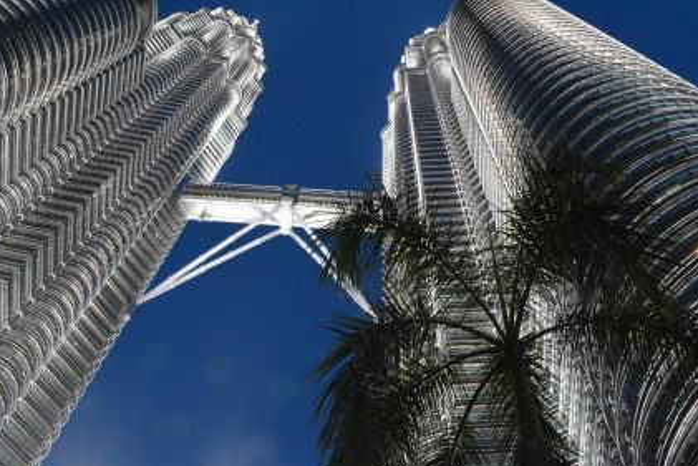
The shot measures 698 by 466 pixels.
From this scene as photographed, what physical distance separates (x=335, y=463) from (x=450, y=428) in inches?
114

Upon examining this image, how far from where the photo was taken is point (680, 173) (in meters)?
29.9

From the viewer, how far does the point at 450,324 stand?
12195 mm

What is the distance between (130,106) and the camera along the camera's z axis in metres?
77.9

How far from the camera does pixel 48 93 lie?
56.6 m

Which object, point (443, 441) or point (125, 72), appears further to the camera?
point (125, 72)

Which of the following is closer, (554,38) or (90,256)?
(554,38)

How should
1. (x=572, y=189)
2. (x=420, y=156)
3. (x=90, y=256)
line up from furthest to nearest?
1. (x=420, y=156)
2. (x=90, y=256)
3. (x=572, y=189)

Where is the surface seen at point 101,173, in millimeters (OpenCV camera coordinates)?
(-19813, -4799, 67542)

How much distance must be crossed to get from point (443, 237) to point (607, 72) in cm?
3080

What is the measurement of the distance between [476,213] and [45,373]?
33.0 m

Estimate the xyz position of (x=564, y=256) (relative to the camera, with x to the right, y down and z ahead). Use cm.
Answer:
(313, 33, 1227)

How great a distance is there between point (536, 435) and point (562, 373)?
25.6 meters

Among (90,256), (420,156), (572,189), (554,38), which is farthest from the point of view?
(420,156)

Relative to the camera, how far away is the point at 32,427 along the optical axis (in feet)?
187

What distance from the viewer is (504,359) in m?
11.9

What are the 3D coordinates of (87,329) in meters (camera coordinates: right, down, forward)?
(-20.21, 7.40, 65.50)

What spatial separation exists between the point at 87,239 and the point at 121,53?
1643 cm

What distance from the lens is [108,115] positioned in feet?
241

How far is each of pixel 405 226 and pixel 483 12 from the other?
55.6 m

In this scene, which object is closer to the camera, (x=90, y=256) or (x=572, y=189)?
(x=572, y=189)

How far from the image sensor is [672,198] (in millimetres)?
29004

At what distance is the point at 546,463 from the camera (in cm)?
1060
